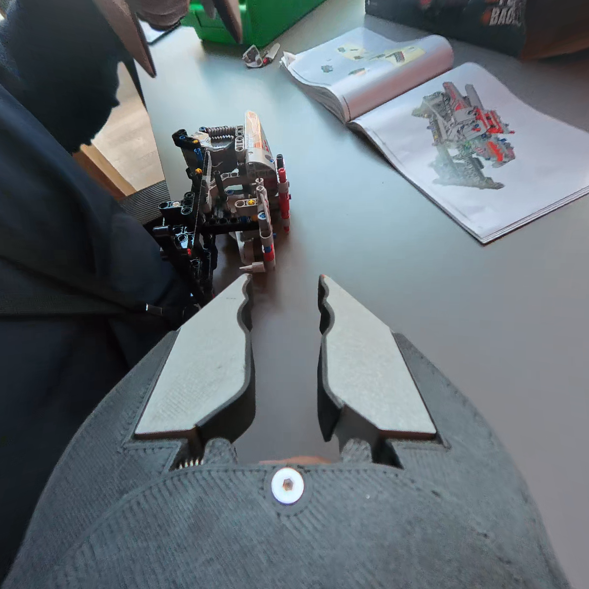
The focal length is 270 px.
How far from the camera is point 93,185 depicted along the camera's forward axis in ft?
0.767

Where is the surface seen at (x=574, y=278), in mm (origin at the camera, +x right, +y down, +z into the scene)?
(169, -9, 167)

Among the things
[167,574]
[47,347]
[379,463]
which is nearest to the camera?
[167,574]

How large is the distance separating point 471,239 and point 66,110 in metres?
0.419

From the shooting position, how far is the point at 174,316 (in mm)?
221

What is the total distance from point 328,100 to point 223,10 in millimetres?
167

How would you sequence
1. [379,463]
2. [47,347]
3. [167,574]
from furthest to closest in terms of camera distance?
[47,347] > [379,463] > [167,574]

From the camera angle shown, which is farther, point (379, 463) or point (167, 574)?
point (379, 463)

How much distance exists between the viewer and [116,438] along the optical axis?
5.9cm

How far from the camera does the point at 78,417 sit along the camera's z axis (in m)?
0.149

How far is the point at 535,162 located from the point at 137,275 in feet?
1.093

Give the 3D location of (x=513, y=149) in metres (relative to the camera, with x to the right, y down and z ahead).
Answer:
(0.178, -0.117, 0.226)

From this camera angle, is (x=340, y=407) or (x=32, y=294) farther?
(x=32, y=294)

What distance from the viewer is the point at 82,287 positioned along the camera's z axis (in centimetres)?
17.8

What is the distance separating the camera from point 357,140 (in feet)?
0.908

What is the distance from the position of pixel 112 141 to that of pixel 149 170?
2.206 ft

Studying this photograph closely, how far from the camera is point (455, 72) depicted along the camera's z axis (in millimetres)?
274

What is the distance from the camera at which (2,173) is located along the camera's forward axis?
0.168 meters

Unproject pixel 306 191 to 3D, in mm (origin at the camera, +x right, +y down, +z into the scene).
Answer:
(11, -97, 256)

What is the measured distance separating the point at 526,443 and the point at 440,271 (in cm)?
10.6

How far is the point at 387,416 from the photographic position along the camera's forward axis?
67 mm

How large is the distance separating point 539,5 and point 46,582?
445 mm

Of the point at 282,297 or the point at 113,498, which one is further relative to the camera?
the point at 282,297
